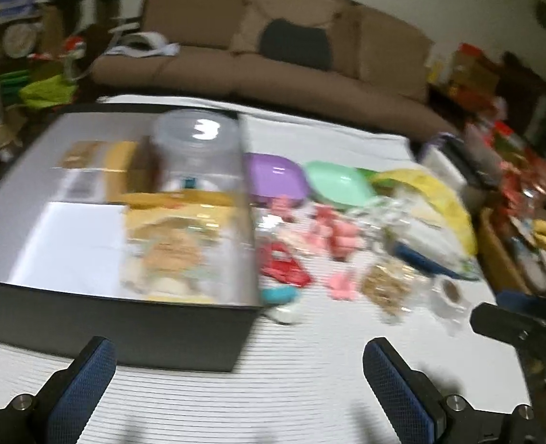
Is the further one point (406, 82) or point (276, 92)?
point (406, 82)

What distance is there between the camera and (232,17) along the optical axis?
1.320 m

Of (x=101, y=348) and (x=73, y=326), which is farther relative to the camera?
(x=73, y=326)

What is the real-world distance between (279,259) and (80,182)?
11.33 inches

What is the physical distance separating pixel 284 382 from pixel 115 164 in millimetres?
336

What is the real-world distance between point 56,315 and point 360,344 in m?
0.305

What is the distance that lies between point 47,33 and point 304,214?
1.810 meters

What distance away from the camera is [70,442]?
5.2 centimetres

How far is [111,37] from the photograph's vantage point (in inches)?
39.61

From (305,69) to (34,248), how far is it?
4.607ft

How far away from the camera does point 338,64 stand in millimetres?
1514

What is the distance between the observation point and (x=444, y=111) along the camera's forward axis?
1.546 meters

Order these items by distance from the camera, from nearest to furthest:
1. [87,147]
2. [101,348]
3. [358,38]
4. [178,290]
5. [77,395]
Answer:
[77,395] < [101,348] < [178,290] < [87,147] < [358,38]

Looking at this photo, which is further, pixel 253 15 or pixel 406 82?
pixel 406 82

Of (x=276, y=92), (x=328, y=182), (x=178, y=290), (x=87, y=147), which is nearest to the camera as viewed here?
(x=178, y=290)

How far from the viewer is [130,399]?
0.671 feet

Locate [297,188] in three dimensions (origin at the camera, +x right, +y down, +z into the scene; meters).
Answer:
(0.041, -0.055, 0.490)

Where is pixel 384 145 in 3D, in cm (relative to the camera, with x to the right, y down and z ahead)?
(30.4, -21.1, 74.7)

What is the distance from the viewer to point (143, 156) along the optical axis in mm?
362

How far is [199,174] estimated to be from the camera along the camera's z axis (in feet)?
1.178

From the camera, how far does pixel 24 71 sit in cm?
97.1

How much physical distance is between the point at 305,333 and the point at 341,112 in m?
1.111

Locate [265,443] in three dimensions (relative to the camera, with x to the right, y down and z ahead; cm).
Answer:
(-0.1, 19.3, 20.8)
